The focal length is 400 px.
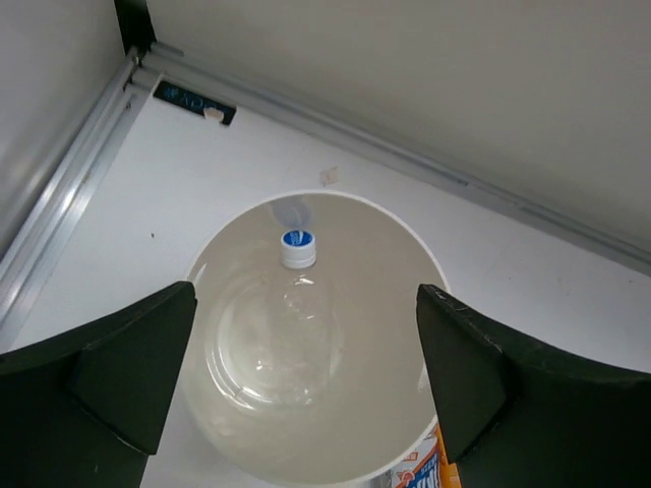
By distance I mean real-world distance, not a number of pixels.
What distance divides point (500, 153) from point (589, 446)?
55.3 cm

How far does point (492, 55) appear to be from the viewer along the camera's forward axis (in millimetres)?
409

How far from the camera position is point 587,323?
1.928 ft

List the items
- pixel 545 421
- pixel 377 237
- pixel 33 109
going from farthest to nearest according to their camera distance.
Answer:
pixel 33 109
pixel 377 237
pixel 545 421

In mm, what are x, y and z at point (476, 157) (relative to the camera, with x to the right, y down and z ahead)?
(228, -130, 570)

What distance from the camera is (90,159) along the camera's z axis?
0.518 metres

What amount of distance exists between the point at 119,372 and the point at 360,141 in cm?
53.8

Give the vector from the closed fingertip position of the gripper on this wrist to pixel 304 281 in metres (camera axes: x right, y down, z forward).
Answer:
(-0.007, 0.014, 0.220)

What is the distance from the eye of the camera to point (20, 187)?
473 millimetres

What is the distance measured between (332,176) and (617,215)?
42.4 centimetres

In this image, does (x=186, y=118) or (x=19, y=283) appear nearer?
(x=19, y=283)

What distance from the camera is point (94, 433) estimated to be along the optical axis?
86 mm

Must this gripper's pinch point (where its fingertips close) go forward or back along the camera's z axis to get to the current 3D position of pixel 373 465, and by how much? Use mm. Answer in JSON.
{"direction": "forward", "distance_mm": 101}

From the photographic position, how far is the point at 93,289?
46.4 centimetres

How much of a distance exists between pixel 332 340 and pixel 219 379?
113mm

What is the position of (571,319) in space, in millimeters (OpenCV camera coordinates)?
(374, 106, 583)

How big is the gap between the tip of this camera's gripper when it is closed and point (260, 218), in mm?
145

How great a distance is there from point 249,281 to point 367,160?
31.3 cm

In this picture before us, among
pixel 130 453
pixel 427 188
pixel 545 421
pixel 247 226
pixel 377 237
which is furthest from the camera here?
pixel 427 188

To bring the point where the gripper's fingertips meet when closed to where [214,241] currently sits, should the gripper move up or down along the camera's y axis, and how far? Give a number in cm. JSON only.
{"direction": "up", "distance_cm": 2.1}

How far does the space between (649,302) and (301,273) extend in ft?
1.967

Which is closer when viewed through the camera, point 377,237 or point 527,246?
point 377,237

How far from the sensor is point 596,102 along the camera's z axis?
16.47 inches

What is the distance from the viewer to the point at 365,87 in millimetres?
518

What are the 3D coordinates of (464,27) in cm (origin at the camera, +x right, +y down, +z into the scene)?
(14.5, -21.8, 39.2)

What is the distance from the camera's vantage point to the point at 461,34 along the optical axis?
399 millimetres

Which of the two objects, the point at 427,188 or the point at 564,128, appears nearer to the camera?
the point at 564,128
